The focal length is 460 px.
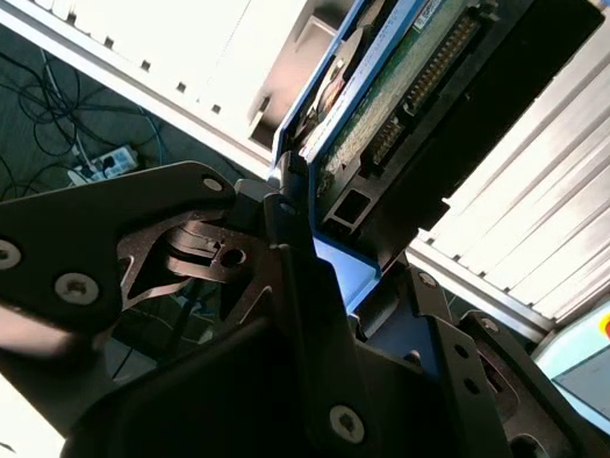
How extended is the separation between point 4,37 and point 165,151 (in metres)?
0.53

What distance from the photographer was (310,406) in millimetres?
68

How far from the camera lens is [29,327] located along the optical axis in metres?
0.06

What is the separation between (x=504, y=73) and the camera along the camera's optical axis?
0.353 ft

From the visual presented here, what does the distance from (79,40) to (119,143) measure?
3.292 feet

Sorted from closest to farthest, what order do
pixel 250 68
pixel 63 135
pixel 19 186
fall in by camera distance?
pixel 250 68 < pixel 63 135 < pixel 19 186

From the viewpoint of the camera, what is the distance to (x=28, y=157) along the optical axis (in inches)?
55.81

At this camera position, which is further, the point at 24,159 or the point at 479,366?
the point at 24,159

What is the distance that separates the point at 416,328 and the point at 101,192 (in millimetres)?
79

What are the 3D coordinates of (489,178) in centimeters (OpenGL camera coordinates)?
(19.1, 5.2, -48.4)

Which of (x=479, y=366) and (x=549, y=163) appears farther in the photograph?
(x=549, y=163)

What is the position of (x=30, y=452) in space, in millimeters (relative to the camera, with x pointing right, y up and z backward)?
(-39, -32, -64)

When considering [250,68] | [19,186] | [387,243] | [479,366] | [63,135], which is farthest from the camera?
[19,186]

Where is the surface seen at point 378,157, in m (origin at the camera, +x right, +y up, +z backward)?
(0.020, 0.019, -0.125)

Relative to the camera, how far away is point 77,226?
7.9cm

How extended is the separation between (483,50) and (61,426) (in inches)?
4.34

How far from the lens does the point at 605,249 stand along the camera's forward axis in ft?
1.69

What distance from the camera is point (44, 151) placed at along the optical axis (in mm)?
1404

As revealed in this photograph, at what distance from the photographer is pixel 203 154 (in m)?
1.38

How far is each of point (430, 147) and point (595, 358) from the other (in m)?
0.57

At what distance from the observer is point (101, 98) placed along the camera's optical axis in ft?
4.29

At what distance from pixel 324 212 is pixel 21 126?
154.0cm
